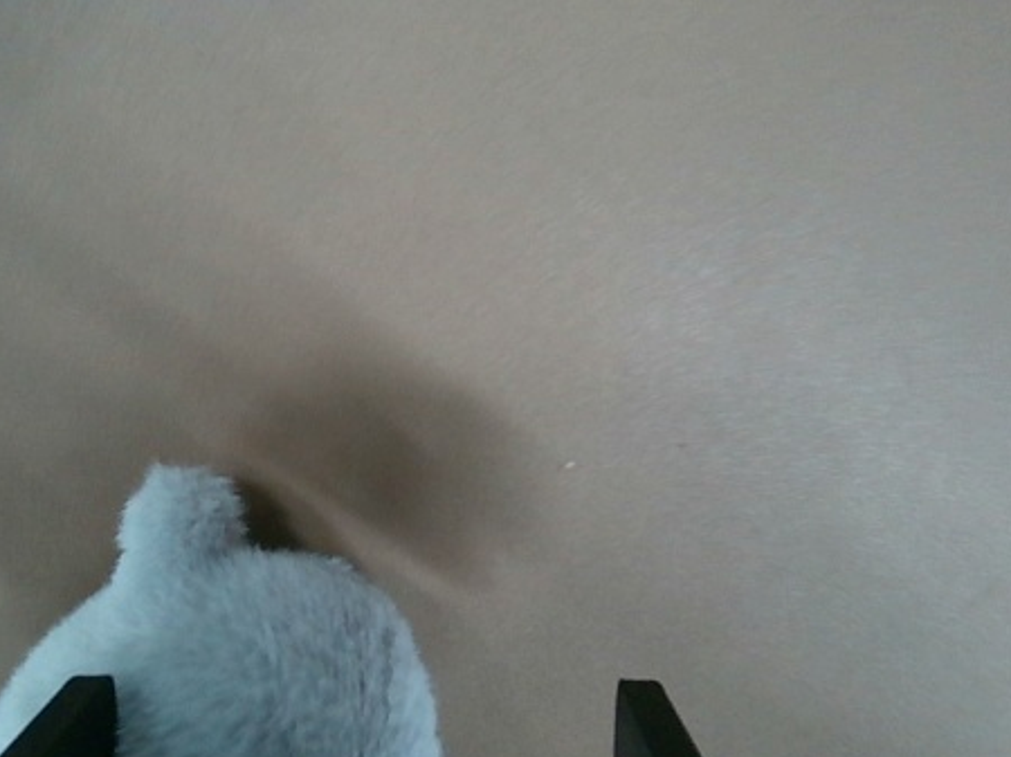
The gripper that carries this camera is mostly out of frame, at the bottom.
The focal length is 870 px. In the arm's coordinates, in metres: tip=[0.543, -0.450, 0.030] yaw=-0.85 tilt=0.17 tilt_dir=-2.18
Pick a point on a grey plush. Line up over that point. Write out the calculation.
Grey plush: pixel (259, 755)
Spot straight below the gripper: (365, 731)
Gap right in the image: about -0.016 m
Gap up in the image: about 0.010 m (as if seen from straight overhead; perspective puts the point's pixel below the landing spot)
Image right, in the arm's axes = (cos(yaw), sin(yaw)) = (cos(-0.85), sin(-0.85)) = (0.660, -0.751)
Image up, in the arm's axes = (-sin(yaw), cos(yaw)) = (0.751, 0.660)
Move = gap right * image right + gap up * image up = -0.016 * (0.660, -0.751) + 0.010 * (0.751, 0.660) = (-0.003, 0.019) m
Goal = tip + move = (0.543, -0.450) + (-0.003, 0.019) = (0.540, -0.431) m
Length of the move = sqrt((-0.003)^2 + 0.019^2) = 0.019 m
Already lined up (within 0.02 m)? 0.019 < 0.02, so yes
